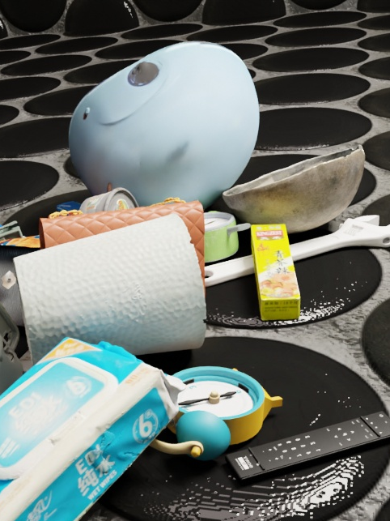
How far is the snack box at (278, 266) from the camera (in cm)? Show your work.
Edge pixels: (270, 224), (282, 320)
Physical size ≈ 10.7 cm
Size in the image = sqrt((282 - 270)^2 + (320 - 224)^2) = 97 px
Focal length ≈ 740 px
Depth = focal length * physical size / size in the image = 740 * 10.7 / 97 = 81.6 cm
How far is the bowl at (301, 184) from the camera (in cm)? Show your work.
Edge pixels: (225, 203), (364, 153)
Physical size ≈ 18.5 cm
Size in the image = sqrt((364 - 225)^2 + (203 - 153)^2) = 148 px
Depth = focal length * physical size / size in the image = 740 * 18.5 / 148 = 92.5 cm
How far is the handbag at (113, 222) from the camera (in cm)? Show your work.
Edge pixels: (40, 243), (204, 243)
Physical size ≈ 17.7 cm
Size in the image = 204 - 40 = 164 px
Depth = focal length * physical size / size in the image = 740 * 17.7 / 164 = 79.9 cm
